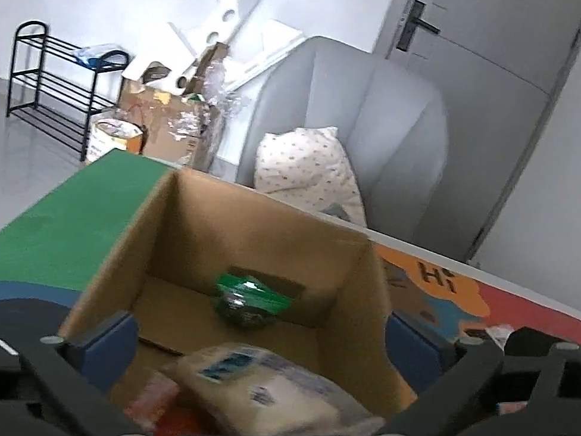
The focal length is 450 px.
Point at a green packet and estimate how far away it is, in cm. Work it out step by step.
Pixel: (245, 301)
Edges: (216, 285), (275, 317)
Apparent span = √((275 − 216)² + (317 − 285)²) = 67 px
Real span ≈ 4.9 cm
Depth = focal length × real span ÷ apparent span = 450 × 4.9 ÷ 67 = 32.9 cm
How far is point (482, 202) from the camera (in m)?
2.026
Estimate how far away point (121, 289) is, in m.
0.255
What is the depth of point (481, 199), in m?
2.022
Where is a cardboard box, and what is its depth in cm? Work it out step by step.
Pixel: (183, 128)
Edges: (120, 113), (219, 141)
Apparent span = √((219 − 120)² + (141 − 113)²) = 103 px
Real span ≈ 45.4 cm
Depth = focal length × real span ÷ apparent span = 450 × 45.4 ÷ 103 = 198.3 cm
